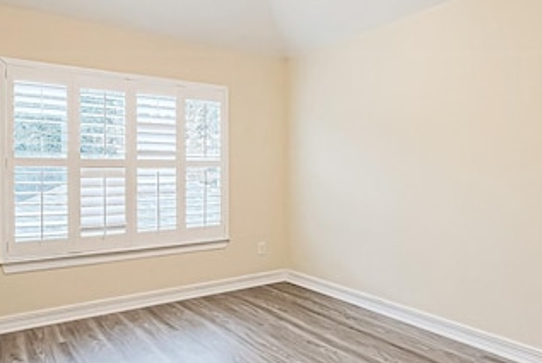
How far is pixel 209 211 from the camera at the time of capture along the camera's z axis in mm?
4496

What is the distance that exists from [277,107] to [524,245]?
9.55ft

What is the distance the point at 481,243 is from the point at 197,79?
9.56 ft

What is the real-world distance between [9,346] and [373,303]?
106 inches

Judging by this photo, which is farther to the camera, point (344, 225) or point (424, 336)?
point (344, 225)

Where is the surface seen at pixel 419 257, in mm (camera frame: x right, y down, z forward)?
(1162, 586, 3351)

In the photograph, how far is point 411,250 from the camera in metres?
3.43

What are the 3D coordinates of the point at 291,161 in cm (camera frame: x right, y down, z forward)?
(25, -21, 481)

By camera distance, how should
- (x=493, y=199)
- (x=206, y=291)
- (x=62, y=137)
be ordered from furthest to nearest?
(x=206, y=291) → (x=62, y=137) → (x=493, y=199)

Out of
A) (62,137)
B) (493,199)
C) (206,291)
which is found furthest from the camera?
(206,291)

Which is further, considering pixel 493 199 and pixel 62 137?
pixel 62 137

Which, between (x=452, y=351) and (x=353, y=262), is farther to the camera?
(x=353, y=262)

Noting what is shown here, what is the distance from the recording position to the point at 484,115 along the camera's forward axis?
2.88 m

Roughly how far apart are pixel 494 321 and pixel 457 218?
0.72 metres

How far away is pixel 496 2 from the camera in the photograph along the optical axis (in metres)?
2.78

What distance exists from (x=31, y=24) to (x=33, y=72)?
368 mm

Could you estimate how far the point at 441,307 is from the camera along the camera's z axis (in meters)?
3.18

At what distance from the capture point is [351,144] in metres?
4.02

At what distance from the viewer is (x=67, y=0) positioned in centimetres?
361

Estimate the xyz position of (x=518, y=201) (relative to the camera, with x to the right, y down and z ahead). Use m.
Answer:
(1.59, 0.13, 2.68)

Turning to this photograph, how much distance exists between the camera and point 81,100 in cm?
381

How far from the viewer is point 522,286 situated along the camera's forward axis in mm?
2667

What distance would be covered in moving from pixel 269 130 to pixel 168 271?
173cm
